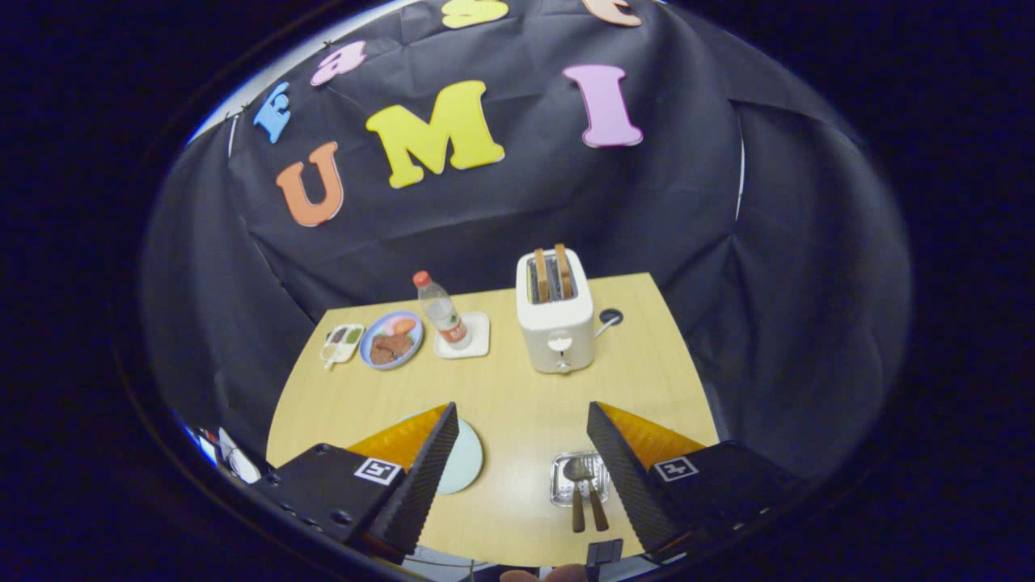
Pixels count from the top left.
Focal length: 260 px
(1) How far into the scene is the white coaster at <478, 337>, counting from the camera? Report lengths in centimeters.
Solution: 60.0
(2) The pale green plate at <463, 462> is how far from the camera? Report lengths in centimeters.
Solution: 35.3
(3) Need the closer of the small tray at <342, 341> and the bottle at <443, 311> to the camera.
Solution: bottle
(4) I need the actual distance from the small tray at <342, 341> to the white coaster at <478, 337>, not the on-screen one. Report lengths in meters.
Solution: 0.438
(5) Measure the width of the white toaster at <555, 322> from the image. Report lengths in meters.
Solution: 0.121
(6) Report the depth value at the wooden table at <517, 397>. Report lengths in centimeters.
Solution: 46.6
